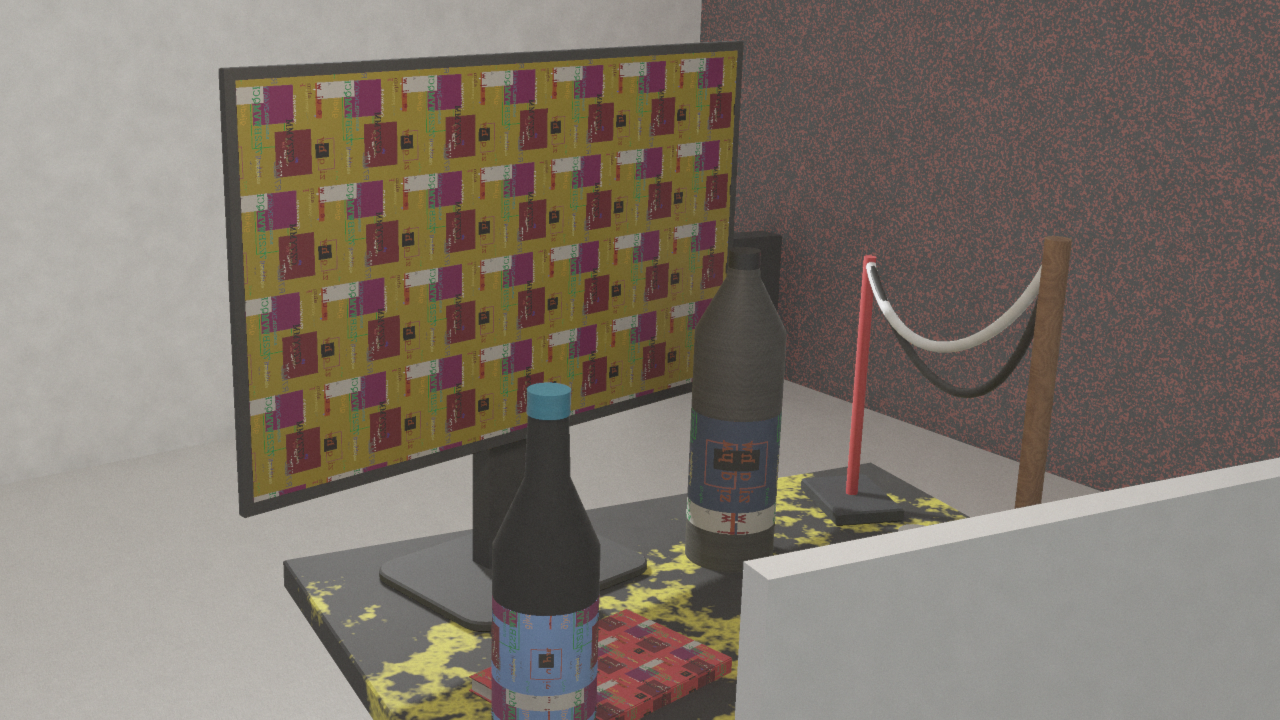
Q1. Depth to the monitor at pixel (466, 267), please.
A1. approx. 1.31 m

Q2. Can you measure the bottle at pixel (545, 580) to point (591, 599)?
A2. approx. 0.04 m

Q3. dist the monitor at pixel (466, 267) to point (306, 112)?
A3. approx. 0.21 m

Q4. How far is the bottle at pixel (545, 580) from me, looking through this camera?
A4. approx. 1.02 m

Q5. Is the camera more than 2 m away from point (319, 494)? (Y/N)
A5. N

